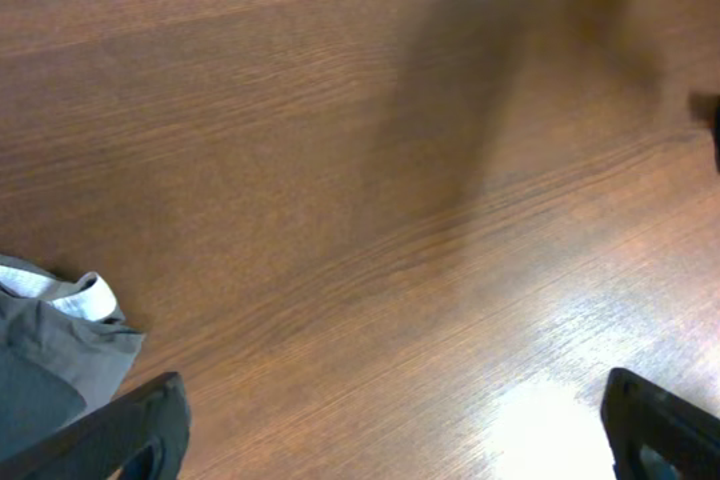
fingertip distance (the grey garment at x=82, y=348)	0.27 m
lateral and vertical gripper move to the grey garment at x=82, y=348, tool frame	left by 0.20 m; down by 0.11 m
